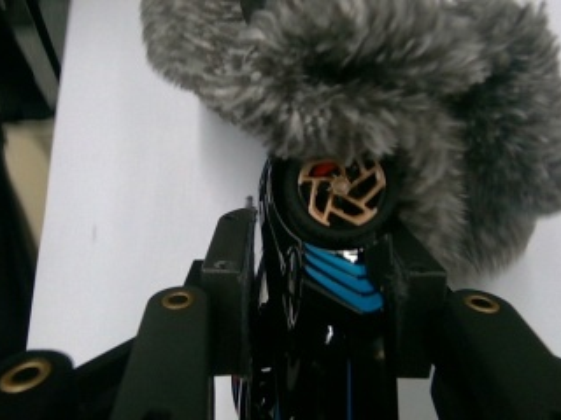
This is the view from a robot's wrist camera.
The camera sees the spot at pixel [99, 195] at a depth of 17 centimetres.
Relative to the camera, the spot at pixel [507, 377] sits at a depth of 5 centimetres.
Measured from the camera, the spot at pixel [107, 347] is 15 centimetres away.
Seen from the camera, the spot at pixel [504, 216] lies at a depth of 11 centimetres.
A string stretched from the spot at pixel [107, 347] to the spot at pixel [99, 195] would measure 7 centimetres.
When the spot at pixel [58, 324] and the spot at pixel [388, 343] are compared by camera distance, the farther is the spot at pixel [58, 324].
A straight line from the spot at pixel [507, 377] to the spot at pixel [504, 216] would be 8 centimetres long.
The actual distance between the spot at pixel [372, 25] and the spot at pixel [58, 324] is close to 16 centimetres.
